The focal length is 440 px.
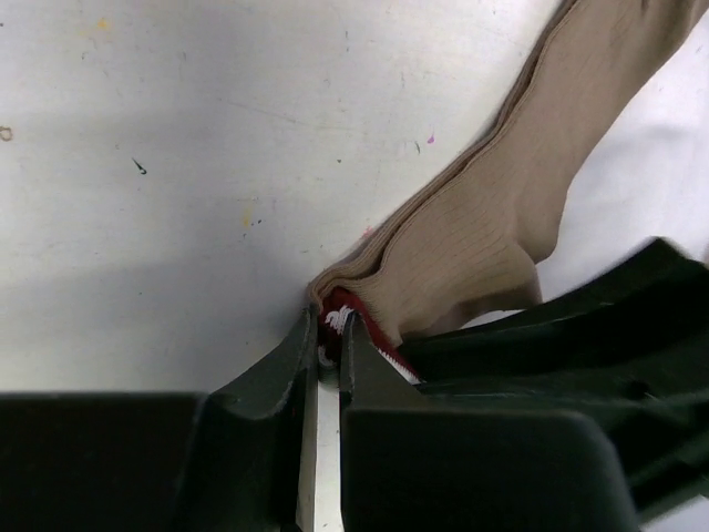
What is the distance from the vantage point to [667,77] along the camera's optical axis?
0.251m

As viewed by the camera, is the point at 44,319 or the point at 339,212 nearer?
the point at 44,319

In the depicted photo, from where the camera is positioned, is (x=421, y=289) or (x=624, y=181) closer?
(x=421, y=289)

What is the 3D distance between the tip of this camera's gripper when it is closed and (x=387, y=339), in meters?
0.026

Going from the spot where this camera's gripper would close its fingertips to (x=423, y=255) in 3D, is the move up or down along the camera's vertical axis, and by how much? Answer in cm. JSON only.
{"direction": "up", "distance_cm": 2.3}

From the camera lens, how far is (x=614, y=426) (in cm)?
14.4

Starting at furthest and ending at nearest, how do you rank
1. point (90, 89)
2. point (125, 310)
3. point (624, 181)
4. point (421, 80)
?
point (624, 181) → point (421, 80) → point (125, 310) → point (90, 89)

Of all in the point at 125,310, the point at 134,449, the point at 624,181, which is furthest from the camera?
the point at 624,181

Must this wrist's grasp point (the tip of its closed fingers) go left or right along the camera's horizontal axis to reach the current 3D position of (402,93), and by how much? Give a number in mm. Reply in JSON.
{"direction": "right", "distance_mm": 22}

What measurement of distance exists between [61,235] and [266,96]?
0.061 meters

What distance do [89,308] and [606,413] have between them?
0.517 feet

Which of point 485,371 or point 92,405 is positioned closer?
point 92,405

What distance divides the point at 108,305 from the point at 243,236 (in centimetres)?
4.0

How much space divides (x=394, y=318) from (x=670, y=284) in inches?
4.17

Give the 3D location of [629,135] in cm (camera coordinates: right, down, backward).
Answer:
(16.3, -7.8, -25.2)

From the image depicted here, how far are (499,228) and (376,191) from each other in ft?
0.234

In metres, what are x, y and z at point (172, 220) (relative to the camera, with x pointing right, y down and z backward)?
(-0.047, -0.013, -0.113)

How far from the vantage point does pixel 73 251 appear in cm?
10.2

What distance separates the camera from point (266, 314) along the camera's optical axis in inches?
5.68

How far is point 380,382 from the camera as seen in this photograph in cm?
8.6

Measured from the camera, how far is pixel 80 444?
32 millimetres

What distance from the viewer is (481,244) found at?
0.191 m

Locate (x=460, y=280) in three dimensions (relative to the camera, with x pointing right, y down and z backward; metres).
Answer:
(0.048, 0.005, -0.192)

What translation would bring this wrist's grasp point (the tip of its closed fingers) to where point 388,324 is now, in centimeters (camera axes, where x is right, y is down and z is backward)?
(2.0, 0.4, -2.0)

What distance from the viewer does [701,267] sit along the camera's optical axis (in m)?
0.161

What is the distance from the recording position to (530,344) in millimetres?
177
